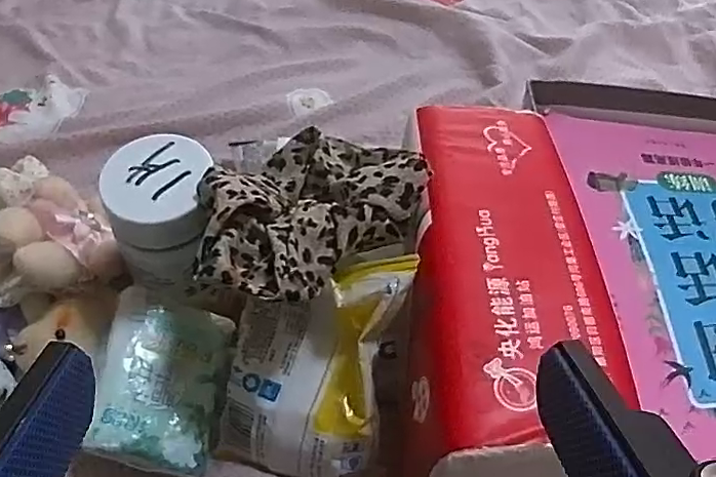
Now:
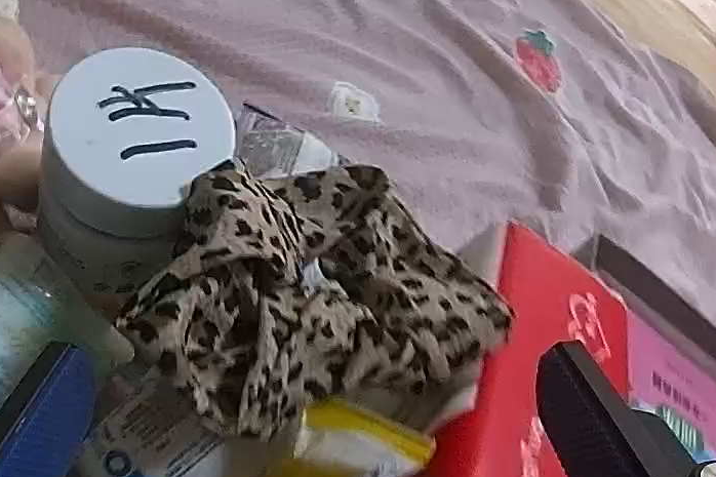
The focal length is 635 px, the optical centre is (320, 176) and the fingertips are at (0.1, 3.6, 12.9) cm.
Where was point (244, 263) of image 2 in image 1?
[242, 211]
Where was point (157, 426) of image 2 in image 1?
[262, 345]
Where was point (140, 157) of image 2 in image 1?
[163, 194]
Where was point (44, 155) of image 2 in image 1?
[115, 236]
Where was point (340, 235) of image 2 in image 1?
[304, 175]
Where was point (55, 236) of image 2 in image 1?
[146, 273]
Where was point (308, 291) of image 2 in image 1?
[292, 211]
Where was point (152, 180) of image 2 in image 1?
[176, 201]
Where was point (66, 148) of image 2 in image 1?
[121, 211]
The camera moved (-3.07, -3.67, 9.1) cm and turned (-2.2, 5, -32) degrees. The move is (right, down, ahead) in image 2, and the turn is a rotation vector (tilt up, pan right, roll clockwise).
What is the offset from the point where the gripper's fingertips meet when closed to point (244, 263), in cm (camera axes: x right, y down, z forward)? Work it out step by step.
In image 1: (242, 211)
Lens distortion: small
With the camera's turn undone = (242, 211) rotated by (2.2, -5, 32) degrees = (188, 126)
Shift in y = 126 − 263 = -137 px
Pixels from centre = 126 − 176 = -50 px
Depth = (focal length × move down − pixels from centre × move ahead) ÷ shift = (635 × (-3.67) − (-50) × 9.1) ÷ (-137) = (-2330.45 − (-455)) ÷ (-137) = -1875.45 ÷ (-137) = 13.7 cm
Right of the camera = (x − centre x) × depth ÷ focal length = (244 − 320) × 13.7 ÷ 635 = -1.6 cm
Down from the camera = (y − centre y) × depth ÷ focal length = (263 − 176) × 13.7 ÷ 635 = 1.9 cm
From the fingertips = (right, down, depth) − fingertips = (-1.6, 1.9, 13.7) − (0.1, 3.6, 12.9) = (-1.7, -1.7, 0.8) cm
Would the fingertips close on that exact spot? maybe
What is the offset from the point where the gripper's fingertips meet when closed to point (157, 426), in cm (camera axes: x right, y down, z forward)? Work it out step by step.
In image 1: (262, 345)
Lens distortion: too large to triangulate
Estimated depth ≈ 15.9 cm
Right of the camera ≈ -4.4 cm
Down from the camera ≈ 6.8 cm
From the fingertips = (right, down, depth) − fingertips = (-4.4, 6.8, 15.9) − (0.1, 3.6, 12.9) = (-4.5, 3.2, 3.0) cm
Would the fingertips close on that exact spot? no
